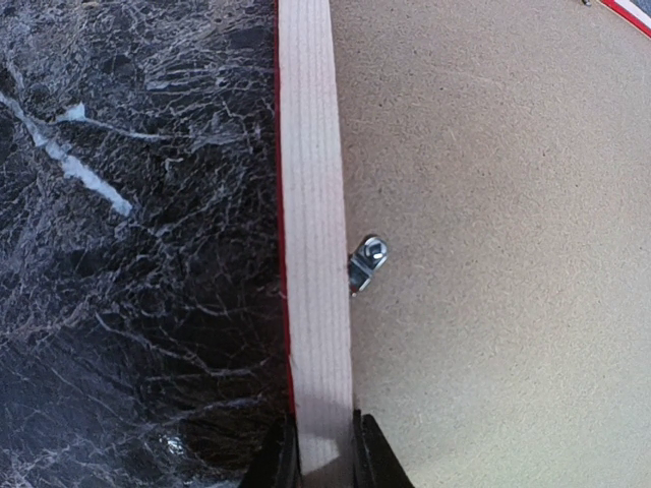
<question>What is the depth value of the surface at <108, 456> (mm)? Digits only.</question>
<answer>91</answer>
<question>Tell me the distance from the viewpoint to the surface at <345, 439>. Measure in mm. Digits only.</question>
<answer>75</answer>
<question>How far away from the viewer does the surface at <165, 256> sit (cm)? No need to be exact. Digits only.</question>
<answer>10</answer>
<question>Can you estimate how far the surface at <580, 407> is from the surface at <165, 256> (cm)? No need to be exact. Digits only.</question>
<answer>18</answer>
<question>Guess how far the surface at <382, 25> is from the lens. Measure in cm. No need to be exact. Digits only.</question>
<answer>11</answer>
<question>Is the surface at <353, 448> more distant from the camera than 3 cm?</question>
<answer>Yep.</answer>
